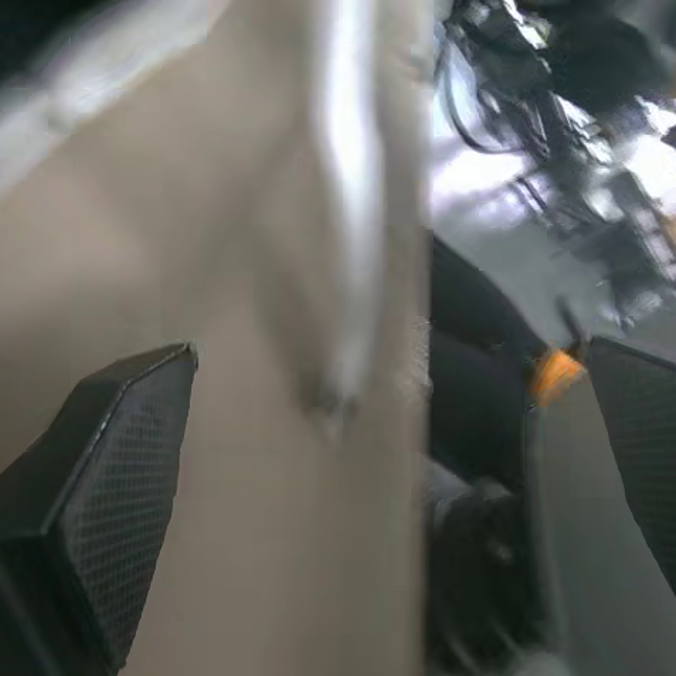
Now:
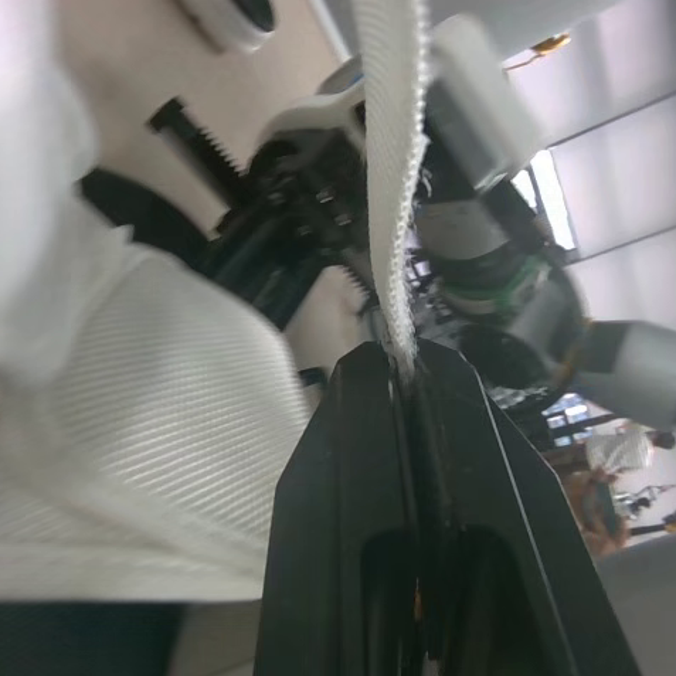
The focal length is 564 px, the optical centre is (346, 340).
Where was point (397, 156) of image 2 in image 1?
moved
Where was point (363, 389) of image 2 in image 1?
on the gripper
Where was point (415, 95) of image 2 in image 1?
moved
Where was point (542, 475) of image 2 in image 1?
on the gripper
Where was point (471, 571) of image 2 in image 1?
on the gripper
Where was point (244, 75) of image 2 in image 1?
out of view
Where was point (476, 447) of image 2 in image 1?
on the gripper
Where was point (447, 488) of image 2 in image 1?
on the gripper
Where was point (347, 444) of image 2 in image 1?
on the gripper
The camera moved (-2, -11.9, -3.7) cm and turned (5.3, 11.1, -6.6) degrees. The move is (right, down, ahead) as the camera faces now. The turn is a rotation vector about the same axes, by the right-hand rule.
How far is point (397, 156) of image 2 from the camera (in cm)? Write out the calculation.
Same point in image 1: it moved, so can't triangulate
Estimated depth ≈ 7.2 cm
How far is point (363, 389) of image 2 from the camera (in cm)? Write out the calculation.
Same point in image 1: it moves with the camera, so can't triangulate
Estimated depth ≈ 7.5 cm
